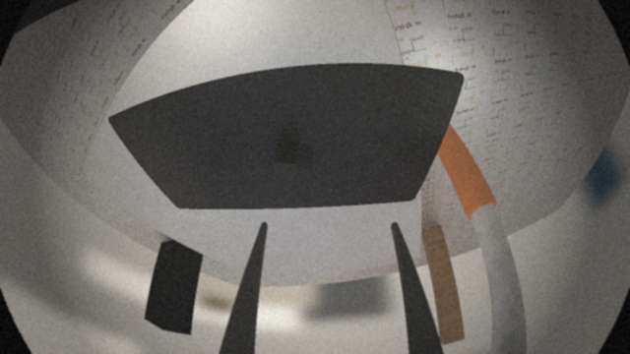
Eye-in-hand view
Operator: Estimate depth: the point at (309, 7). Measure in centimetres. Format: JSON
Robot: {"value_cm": 13.6}
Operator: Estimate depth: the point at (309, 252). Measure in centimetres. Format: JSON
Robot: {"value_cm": 56.7}
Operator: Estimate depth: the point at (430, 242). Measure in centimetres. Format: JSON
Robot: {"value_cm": 205.4}
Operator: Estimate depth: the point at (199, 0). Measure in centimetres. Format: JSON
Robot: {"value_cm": 11.7}
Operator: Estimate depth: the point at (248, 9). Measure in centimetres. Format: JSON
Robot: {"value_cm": 13.3}
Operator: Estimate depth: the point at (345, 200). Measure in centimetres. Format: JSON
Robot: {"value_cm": 35.7}
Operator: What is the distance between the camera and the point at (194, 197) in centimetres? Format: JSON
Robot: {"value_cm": 35.2}
